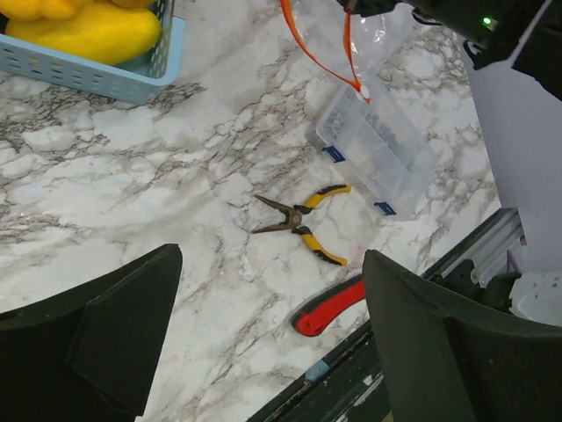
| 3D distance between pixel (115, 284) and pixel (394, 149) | 47.3 cm |
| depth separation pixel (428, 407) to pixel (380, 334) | 3.9 cm |
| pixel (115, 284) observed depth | 9.8 cm |
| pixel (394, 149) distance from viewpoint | 50.5 cm |
